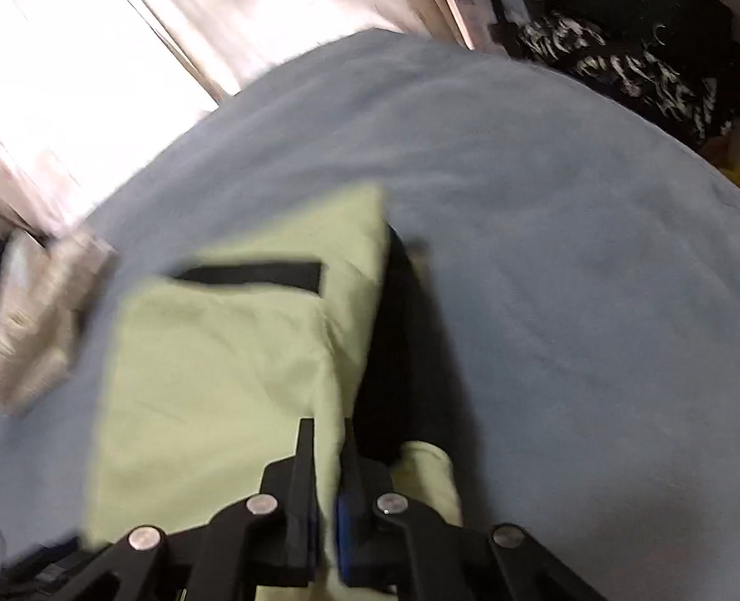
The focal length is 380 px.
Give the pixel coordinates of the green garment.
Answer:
[212,373]

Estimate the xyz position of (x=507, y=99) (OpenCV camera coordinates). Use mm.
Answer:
(159, -225, 364)

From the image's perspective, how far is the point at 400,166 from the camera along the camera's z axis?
36.0 centimetres

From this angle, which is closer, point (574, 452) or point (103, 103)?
point (574, 452)

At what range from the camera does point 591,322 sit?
18.0cm

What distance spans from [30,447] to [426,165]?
2.126ft

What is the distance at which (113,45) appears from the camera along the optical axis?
0.827m

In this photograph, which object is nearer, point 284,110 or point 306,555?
point 306,555

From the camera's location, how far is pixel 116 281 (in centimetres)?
52.5

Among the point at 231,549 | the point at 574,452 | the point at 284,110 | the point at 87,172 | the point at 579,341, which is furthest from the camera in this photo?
the point at 87,172

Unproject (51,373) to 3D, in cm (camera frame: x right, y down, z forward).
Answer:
(-47.6, 10.2, 41.4)

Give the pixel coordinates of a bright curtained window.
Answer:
(63, 57)

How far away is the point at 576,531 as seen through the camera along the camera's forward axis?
12.0 centimetres

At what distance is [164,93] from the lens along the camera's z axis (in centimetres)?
102.4

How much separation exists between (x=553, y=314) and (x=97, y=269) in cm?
66.7

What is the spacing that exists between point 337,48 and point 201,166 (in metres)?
0.513

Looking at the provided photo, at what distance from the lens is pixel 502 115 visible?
0.348m

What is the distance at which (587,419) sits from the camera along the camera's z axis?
0.150 m

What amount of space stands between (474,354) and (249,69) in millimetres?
1246
